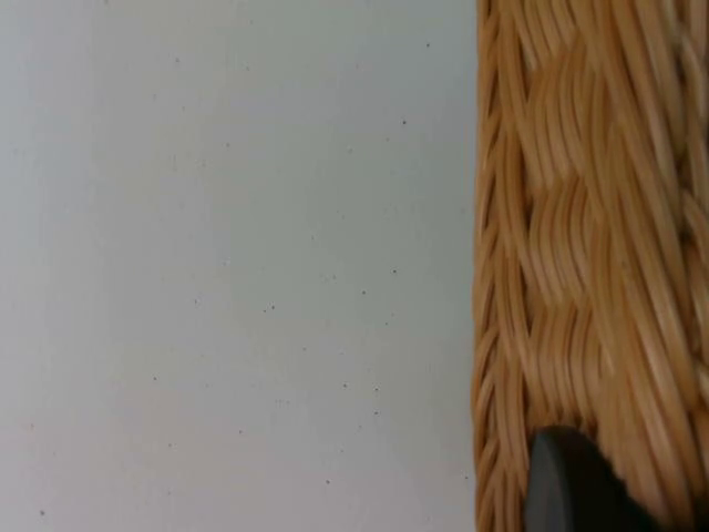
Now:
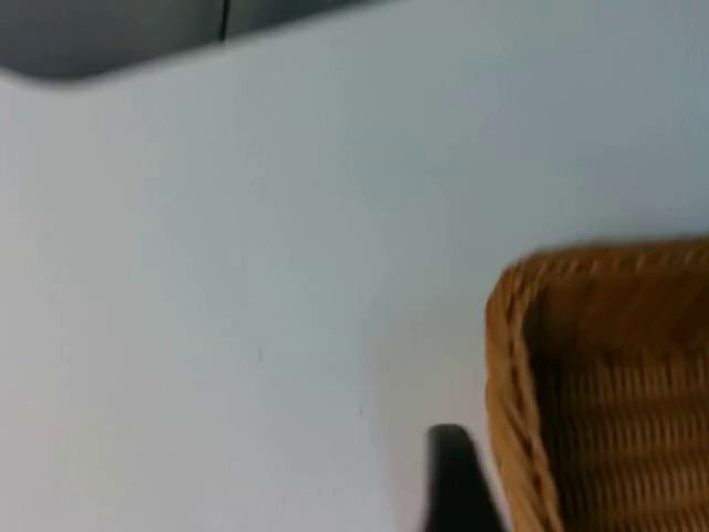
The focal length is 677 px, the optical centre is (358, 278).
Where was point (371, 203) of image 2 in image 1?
out of view
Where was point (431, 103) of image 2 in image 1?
out of view
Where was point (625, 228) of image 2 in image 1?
out of view
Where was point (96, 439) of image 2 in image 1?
out of view
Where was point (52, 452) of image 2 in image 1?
out of view
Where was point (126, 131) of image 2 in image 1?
out of view
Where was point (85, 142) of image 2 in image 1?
out of view
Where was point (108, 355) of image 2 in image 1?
out of view
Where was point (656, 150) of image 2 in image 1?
out of view
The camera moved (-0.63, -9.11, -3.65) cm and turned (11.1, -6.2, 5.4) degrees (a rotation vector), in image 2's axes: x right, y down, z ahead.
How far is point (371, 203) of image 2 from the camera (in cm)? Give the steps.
Match in image 1: out of view, so can't triangulate
Depth ≈ 31.3 cm
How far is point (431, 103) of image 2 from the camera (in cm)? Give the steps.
Match in image 1: out of view, so can't triangulate
Depth ≈ 33.6 cm
